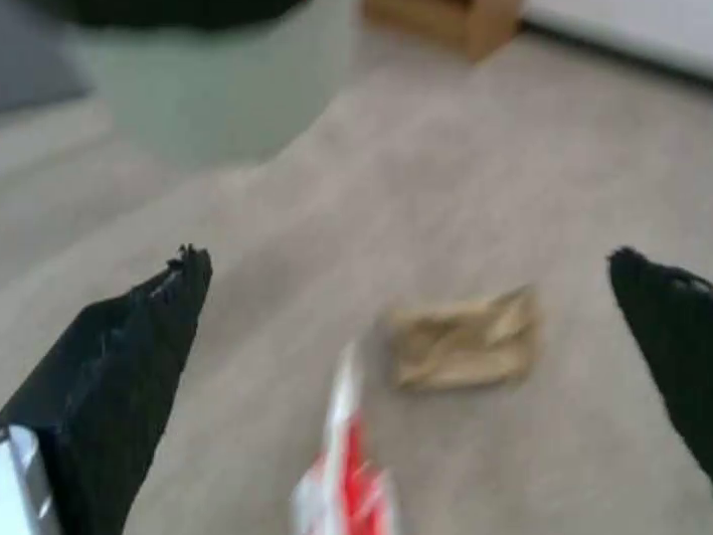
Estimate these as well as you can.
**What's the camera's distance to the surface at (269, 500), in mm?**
416 mm

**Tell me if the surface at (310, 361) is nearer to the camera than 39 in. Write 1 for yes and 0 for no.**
1

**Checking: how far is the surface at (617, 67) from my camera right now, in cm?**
126.4 cm

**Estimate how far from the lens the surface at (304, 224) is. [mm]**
693 mm

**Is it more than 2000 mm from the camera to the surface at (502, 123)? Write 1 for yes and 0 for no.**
0

